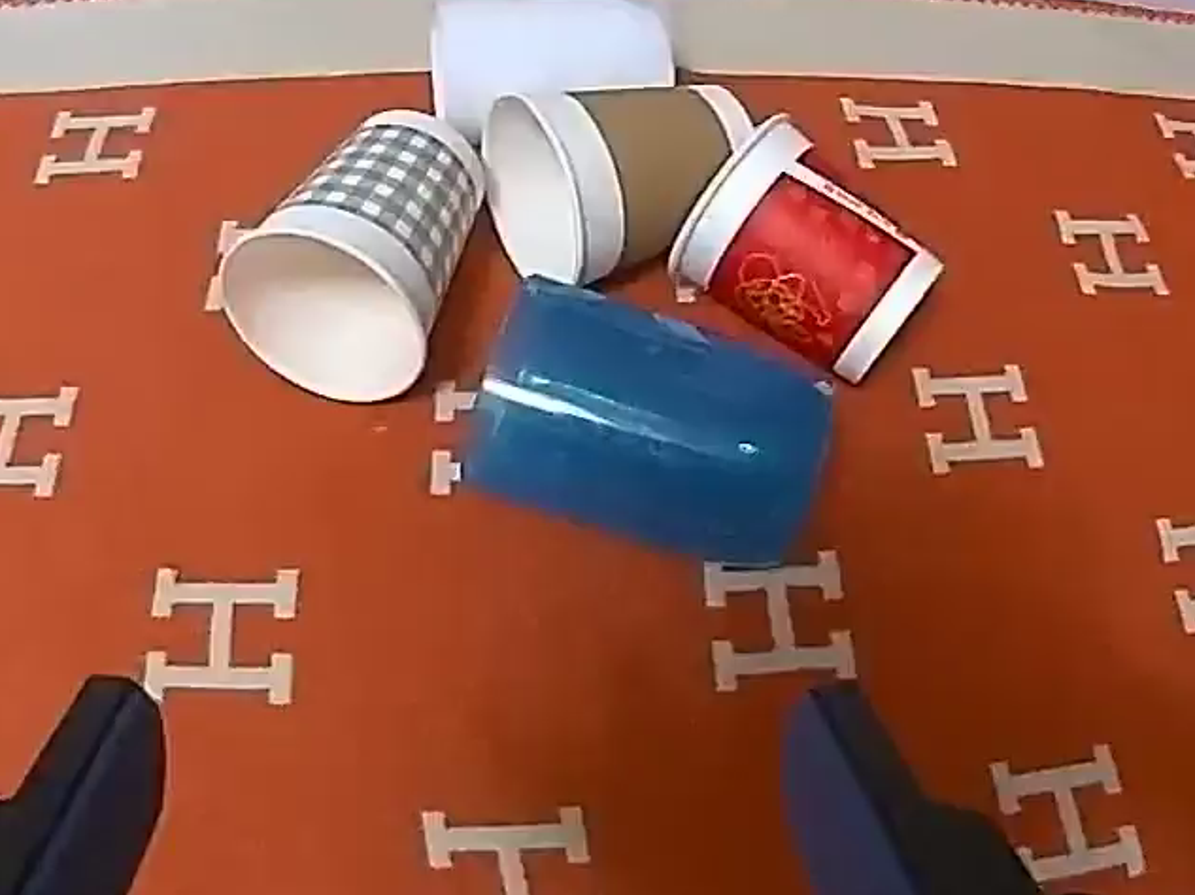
Check whether the width of the blue translucent cup is under 3.1 cm.
a: Yes b: No
b
longest dimension the blue translucent cup
a: 5 cm b: 10 cm c: 40 cm d: 20 cm
b
